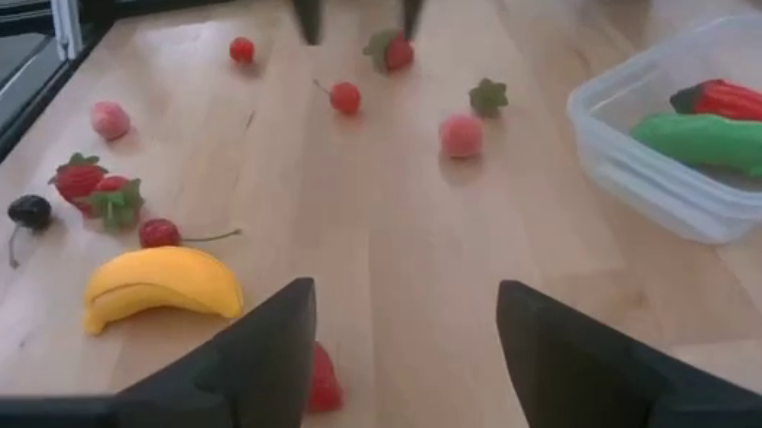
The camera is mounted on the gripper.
what sideways move puts the gripper in line with the red pepper? (in centimeters) Leave out the unit. Use signs: + is right. Answer: +22.5
Moving forward 40cm along where it's aimed, does the hand stay short of the red pepper? Answer: No
Relative to the claw's center line in the wrist camera, how far up or down is the red pepper? (in centimeters) Leave out the unit. Positive means down. Answer: -2.8
